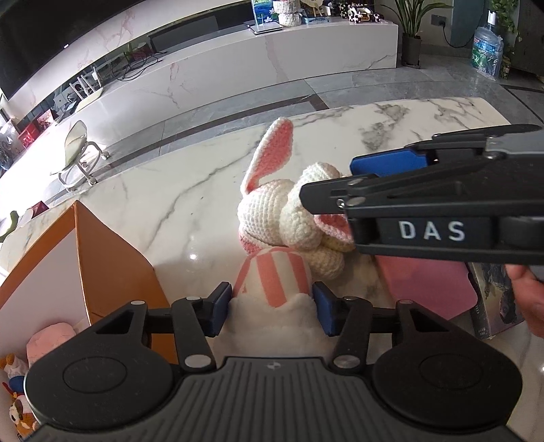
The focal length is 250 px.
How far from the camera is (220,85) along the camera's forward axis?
113.8 centimetres

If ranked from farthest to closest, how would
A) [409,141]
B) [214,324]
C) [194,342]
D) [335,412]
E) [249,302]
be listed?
[409,141]
[249,302]
[214,324]
[194,342]
[335,412]

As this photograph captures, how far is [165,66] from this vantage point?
3.175 feet

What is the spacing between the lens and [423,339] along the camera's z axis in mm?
61

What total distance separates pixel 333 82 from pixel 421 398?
139.6cm

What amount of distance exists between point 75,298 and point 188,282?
0.127m

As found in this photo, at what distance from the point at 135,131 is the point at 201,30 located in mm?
692

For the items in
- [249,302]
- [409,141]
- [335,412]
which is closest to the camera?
[335,412]

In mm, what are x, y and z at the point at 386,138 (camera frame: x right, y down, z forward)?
(146, -114, 289)

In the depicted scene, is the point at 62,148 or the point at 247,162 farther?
the point at 62,148

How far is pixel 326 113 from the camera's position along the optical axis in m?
0.335

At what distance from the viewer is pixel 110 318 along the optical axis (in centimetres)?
7.5

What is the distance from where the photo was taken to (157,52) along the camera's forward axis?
43.11 inches

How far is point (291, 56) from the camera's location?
1.081 m

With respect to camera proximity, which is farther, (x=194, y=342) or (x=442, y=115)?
(x=442, y=115)

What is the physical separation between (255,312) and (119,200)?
0.299 metres

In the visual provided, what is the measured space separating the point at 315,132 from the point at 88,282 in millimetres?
299

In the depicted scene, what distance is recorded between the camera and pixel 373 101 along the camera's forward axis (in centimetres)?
101.4

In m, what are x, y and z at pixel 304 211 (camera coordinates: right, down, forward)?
(0.020, -0.010, 0.164)

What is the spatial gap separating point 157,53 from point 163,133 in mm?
542

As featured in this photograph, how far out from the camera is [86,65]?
949mm

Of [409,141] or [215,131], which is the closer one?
[409,141]

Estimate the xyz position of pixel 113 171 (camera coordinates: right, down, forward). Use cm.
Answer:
(-79.3, -27.9, 106.2)
